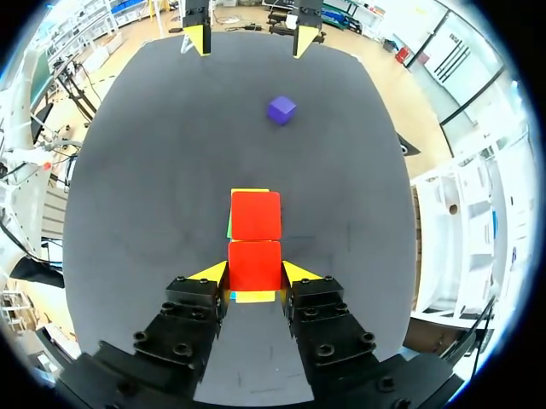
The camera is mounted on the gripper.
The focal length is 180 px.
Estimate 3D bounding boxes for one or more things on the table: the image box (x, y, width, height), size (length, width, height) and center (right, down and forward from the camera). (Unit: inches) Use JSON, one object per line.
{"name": "purple cube", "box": [268, 96, 28, 29], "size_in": [1.4, 1.4, 1.1], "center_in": [0.6, -5.7, 10.0]}

